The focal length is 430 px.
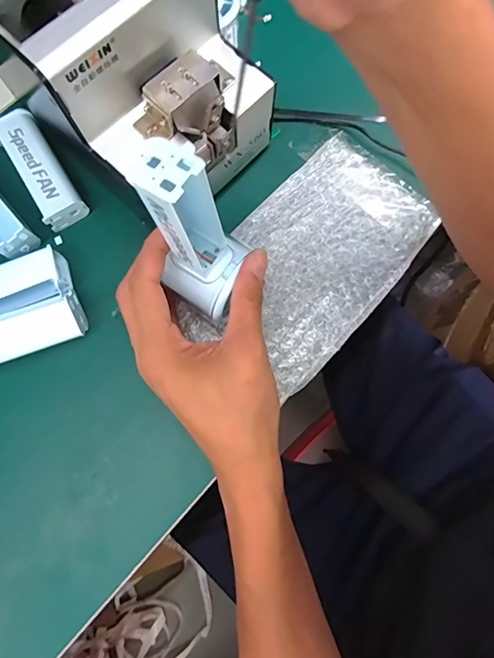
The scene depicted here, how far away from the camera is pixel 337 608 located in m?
0.454

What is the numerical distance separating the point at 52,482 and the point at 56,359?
84 mm

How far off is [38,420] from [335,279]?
24.3 centimetres

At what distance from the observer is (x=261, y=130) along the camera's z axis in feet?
1.058

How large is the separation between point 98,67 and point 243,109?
0.097 meters

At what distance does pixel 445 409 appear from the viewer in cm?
48.3

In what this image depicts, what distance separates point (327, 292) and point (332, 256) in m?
0.030

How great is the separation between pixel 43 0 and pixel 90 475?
33.5cm

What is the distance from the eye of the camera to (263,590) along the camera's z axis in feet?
0.920

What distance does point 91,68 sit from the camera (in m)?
0.226

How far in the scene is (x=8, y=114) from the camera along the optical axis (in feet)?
1.101

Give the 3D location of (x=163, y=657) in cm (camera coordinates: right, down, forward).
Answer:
(-16.3, 63.7, 94.6)

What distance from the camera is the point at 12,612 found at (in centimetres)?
31.2

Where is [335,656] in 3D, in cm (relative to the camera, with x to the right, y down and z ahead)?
(6.0, 21.9, 32.5)

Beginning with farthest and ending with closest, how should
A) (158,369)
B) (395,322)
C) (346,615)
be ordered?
(395,322) → (346,615) → (158,369)

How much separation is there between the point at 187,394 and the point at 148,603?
903 mm

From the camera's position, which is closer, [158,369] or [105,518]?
[158,369]

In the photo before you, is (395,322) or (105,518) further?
(395,322)

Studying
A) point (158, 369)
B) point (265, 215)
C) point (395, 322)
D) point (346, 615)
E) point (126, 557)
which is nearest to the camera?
point (158, 369)

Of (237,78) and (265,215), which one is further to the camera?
(265,215)

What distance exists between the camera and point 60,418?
0.322 m

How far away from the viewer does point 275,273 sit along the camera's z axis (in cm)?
33.5

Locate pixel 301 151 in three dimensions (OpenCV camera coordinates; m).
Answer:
(0.047, -0.154, 0.355)
